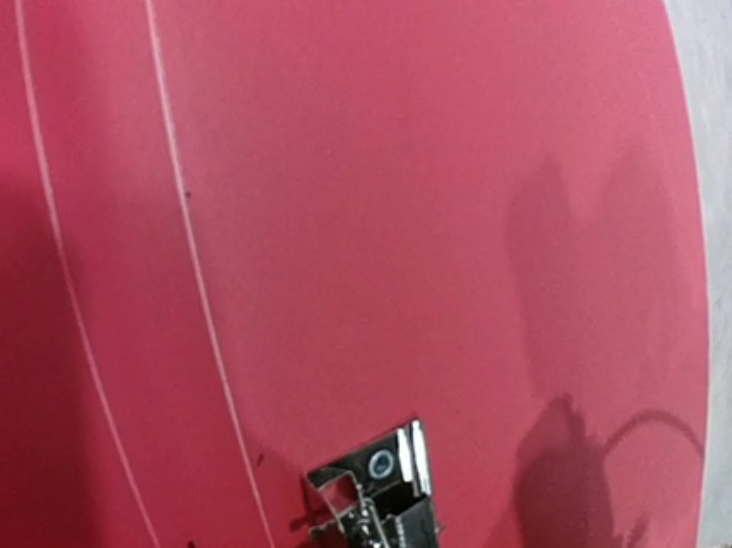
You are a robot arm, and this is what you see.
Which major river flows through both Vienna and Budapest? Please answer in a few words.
The Danube.
which is nearer, the spot at pixel (x=378, y=53) or the spot at pixel (x=535, y=473)
Tell me briefly.
The nearer one is the spot at pixel (x=378, y=53).
Is the spot at pixel (x=324, y=151) less than 9 inches away from where the picture was taken? (Y/N)
Y
farther from camera: the spot at pixel (x=621, y=220) than the clip @ (x=393, y=521)? (Y/N)
Y
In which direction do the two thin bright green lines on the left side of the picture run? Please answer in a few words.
The lines are whitish, not green; they run downwards to the right.
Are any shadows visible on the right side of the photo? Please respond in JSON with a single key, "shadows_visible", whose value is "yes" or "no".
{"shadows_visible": "yes"}
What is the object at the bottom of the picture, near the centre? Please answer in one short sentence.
It is a black and silver mechanical device with a round fitting on it.
